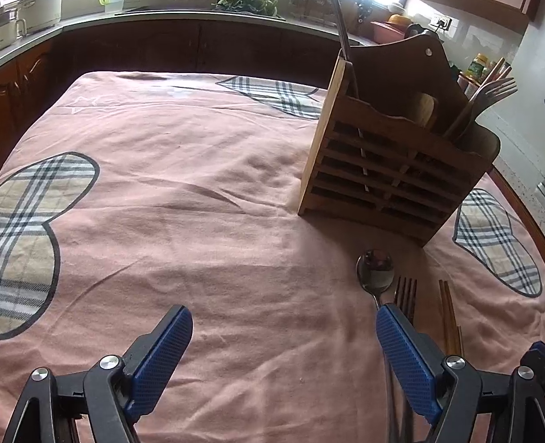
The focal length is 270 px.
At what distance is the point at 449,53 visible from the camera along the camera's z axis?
41.33 inches

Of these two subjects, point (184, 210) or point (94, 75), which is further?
point (94, 75)

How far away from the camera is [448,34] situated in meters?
1.047

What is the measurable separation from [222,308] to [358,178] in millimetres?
143

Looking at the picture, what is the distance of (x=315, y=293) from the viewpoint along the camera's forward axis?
7.64 inches

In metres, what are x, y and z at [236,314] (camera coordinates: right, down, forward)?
(-0.024, 0.060, 0.171)

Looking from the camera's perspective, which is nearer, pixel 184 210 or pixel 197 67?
pixel 184 210

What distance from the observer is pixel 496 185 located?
0.417 meters

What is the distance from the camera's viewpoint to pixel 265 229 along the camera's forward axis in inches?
8.94

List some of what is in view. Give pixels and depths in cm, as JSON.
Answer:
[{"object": "pink cloth", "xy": [206, 208], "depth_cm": 22.7}, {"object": "metal fork", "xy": [404, 297], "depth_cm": 20.3}, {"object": "metal spoon", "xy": [375, 272], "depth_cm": 20.4}, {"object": "wooden slatted utensil holder", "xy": [389, 172], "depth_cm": 20.3}]

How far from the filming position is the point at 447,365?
0.210ft

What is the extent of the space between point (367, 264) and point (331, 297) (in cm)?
4.1

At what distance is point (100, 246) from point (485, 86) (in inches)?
13.92

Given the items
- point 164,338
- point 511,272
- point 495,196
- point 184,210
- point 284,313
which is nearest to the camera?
point 164,338

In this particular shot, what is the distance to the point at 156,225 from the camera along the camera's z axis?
20.3 cm

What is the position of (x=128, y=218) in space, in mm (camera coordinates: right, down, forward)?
(-116, -3, 201)

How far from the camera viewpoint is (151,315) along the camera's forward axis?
15.5cm

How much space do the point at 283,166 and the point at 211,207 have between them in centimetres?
10.0
